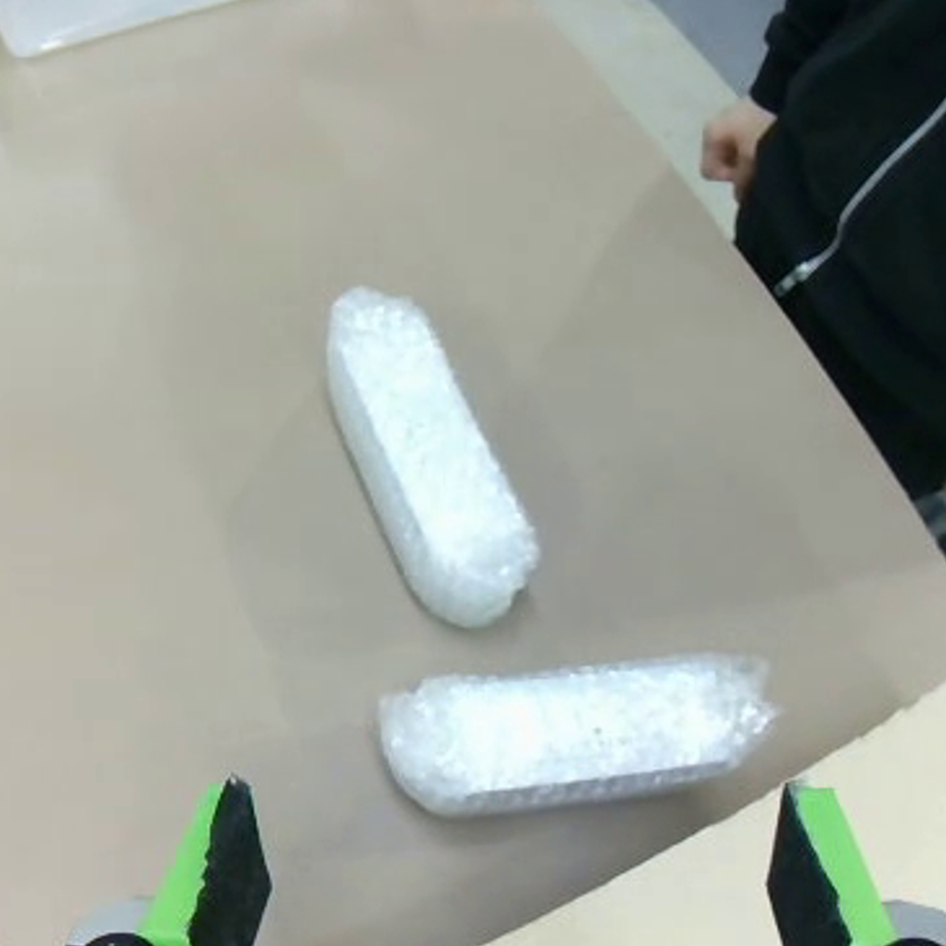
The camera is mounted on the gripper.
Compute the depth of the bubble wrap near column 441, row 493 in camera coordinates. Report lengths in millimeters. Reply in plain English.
Roughly 435 mm.
